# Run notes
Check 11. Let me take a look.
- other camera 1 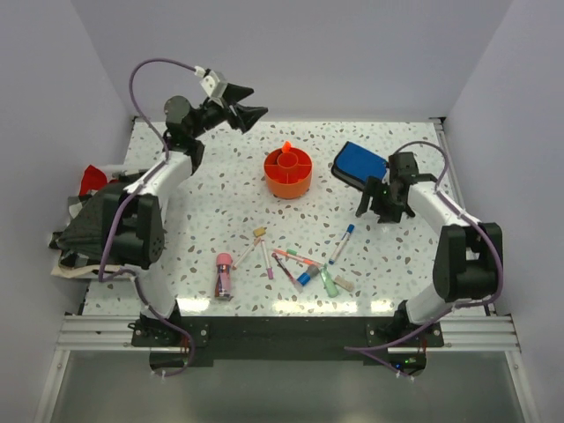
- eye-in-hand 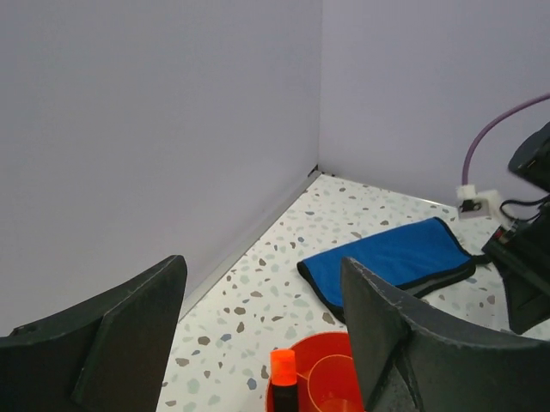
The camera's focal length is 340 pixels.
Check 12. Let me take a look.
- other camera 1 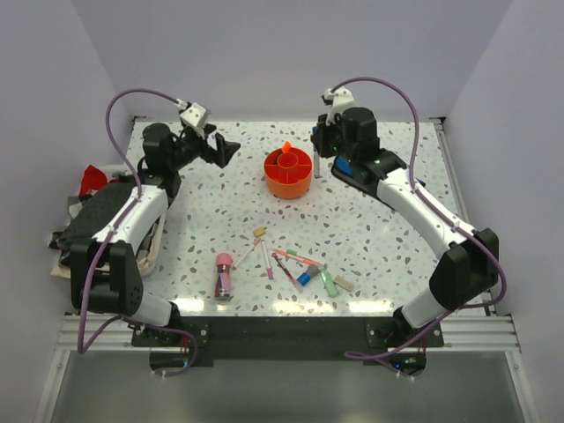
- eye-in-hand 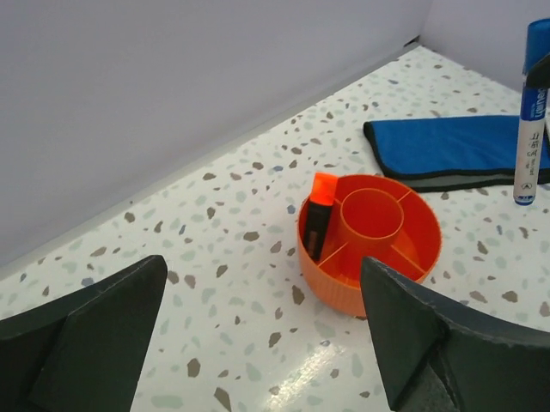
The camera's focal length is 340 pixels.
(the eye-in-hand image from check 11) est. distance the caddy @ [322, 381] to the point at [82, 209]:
12.5 inches
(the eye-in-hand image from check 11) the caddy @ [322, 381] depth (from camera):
13.2 inches
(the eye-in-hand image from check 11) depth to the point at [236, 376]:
17.5 inches
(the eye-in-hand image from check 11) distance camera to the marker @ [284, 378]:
13.4 inches
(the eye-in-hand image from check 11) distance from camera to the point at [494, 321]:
19.6 inches
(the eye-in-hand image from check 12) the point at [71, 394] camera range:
3.2 inches
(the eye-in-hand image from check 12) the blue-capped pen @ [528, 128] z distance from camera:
9.4 inches
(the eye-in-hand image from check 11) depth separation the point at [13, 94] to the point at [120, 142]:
4.0 inches
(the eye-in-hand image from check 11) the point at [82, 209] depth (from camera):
14.5 inches
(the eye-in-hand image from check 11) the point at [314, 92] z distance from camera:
31.1 inches
